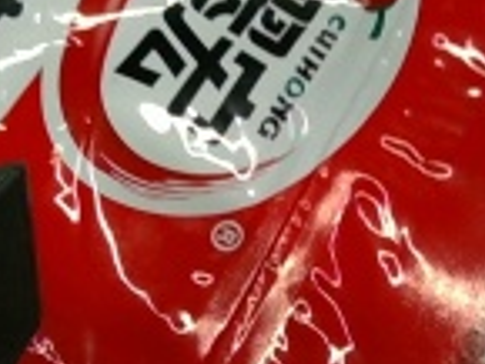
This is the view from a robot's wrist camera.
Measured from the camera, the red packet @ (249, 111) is 12.9 cm away.
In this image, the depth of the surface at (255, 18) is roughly 13.9 cm.
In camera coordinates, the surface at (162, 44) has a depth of 13.8 cm.
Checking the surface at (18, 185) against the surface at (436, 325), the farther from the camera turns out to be the surface at (436, 325).
